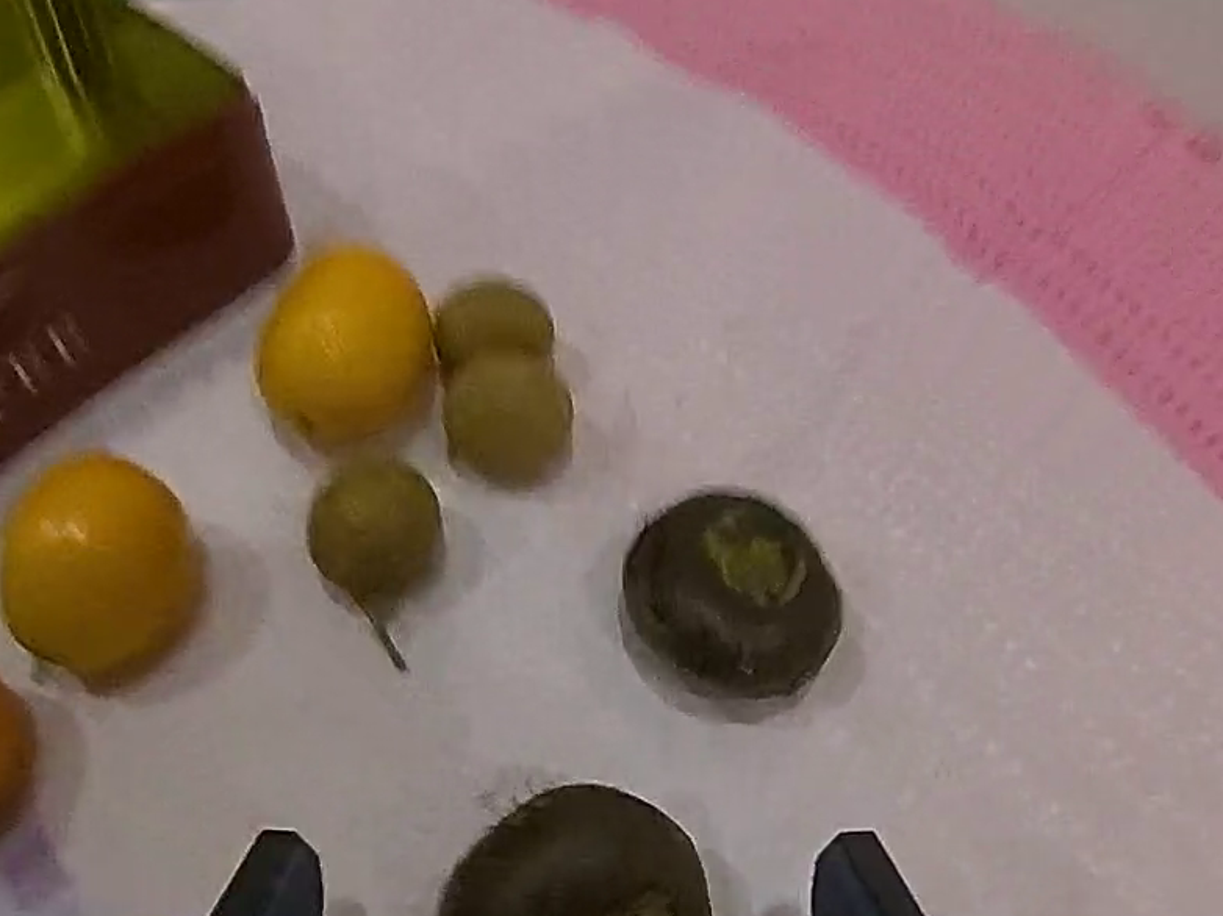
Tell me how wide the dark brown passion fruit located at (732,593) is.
3.8 cm.

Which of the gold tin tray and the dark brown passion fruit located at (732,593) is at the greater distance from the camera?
The gold tin tray.

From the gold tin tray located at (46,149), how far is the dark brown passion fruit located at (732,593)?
26.0 cm.

